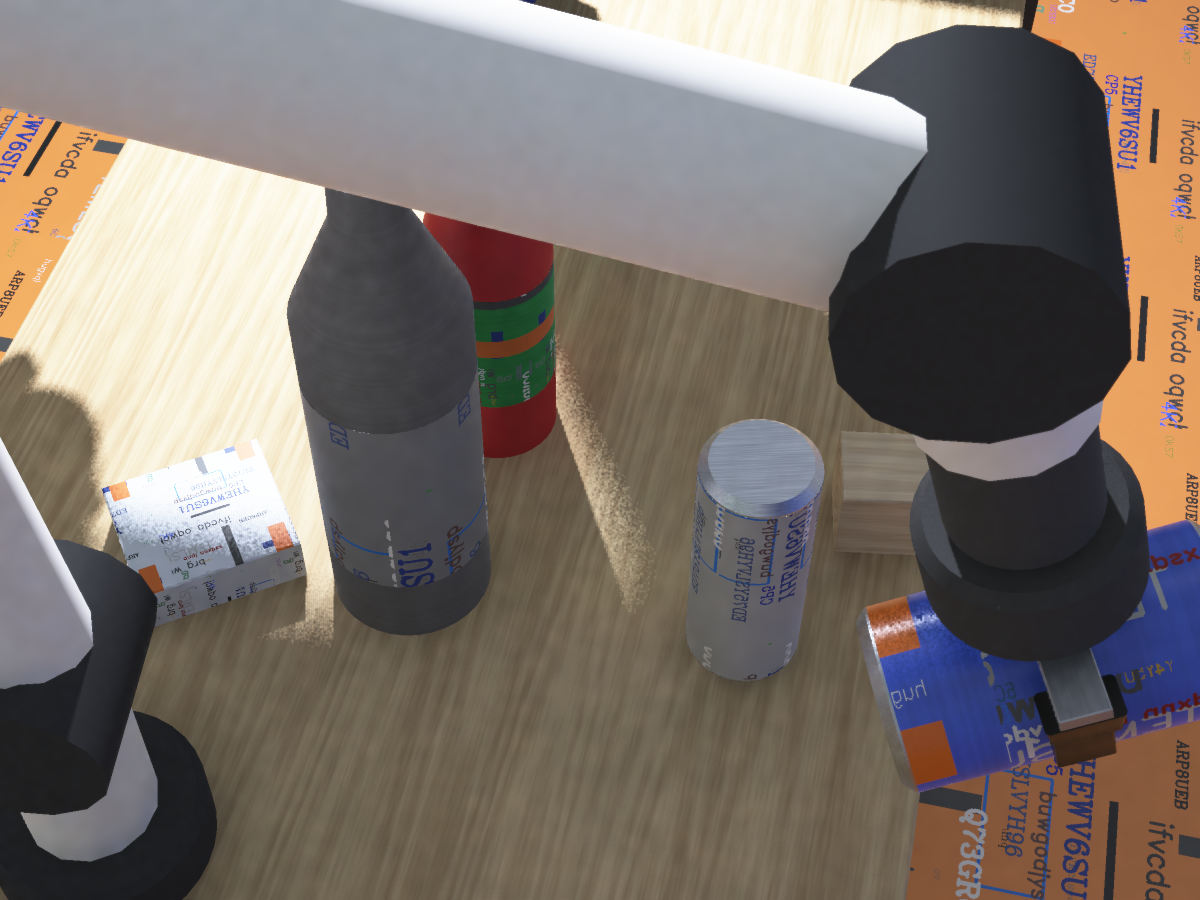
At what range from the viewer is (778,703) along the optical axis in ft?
2.85

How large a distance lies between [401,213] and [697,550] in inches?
8.08

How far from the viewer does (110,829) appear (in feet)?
2.51

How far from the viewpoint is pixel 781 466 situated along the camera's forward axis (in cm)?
78.5

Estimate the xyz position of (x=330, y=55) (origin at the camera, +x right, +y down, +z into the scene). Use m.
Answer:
(-0.063, -0.092, 0.438)

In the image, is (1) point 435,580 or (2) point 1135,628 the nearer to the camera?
(2) point 1135,628

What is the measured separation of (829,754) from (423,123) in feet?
1.59

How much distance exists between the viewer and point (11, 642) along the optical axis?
25.89 inches

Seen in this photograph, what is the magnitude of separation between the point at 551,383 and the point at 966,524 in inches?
16.40

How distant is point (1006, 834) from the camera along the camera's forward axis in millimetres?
1525

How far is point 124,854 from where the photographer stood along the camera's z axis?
78.0 centimetres

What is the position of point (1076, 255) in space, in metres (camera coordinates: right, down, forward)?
(0.110, -0.045, 0.434)

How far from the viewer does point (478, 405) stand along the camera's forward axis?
2.665 feet

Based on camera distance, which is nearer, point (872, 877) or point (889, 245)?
point (889, 245)

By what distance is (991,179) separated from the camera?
17.44 inches

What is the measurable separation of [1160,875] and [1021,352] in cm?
116.0

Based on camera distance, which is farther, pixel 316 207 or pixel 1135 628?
pixel 316 207
